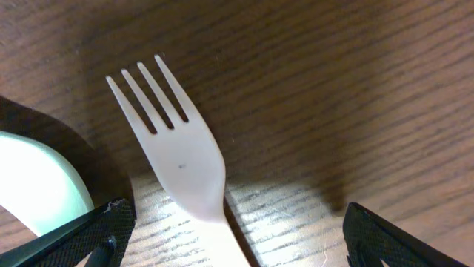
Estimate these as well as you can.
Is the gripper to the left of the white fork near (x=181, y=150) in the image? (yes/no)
No
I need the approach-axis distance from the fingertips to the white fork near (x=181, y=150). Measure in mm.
5 mm
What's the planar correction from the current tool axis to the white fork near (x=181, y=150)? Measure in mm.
Left: 19 mm; up: 28 mm
